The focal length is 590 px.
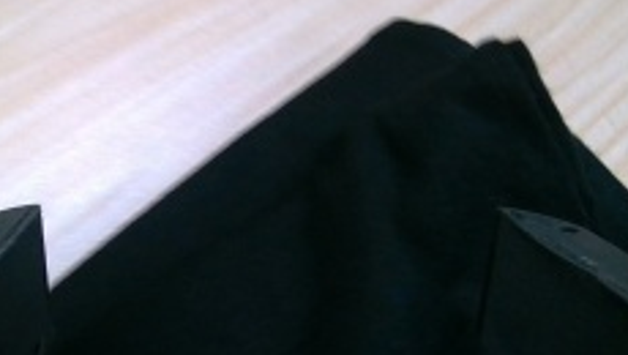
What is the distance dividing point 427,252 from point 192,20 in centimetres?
9.7

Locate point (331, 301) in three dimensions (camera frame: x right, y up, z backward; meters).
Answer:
(0.004, -0.029, -0.138)

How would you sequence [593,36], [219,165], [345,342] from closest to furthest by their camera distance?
[345,342], [219,165], [593,36]

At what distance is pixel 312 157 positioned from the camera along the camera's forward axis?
6.38 inches

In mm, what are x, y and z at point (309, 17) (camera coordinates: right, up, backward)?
(-2, 50, -190)

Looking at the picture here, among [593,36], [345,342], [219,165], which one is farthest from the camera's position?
[593,36]

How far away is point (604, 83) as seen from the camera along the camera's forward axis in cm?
20.1

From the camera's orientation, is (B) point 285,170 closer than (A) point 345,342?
No

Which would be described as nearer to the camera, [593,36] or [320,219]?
[320,219]

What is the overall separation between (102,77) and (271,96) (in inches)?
1.91

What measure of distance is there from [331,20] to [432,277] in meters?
0.088

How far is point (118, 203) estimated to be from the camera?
145mm

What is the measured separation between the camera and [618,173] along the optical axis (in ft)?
0.603

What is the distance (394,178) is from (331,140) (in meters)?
0.020

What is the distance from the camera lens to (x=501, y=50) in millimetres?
194

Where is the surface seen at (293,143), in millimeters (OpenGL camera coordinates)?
(-6, 9, -164)

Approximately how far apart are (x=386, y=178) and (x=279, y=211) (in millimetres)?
31

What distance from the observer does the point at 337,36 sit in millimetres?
189

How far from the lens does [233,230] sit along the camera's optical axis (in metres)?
0.144

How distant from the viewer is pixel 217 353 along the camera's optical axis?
0.417 ft

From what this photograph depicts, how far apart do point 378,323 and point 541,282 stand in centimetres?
5.3

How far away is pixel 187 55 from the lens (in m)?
0.173

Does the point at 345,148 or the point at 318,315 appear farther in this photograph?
the point at 345,148
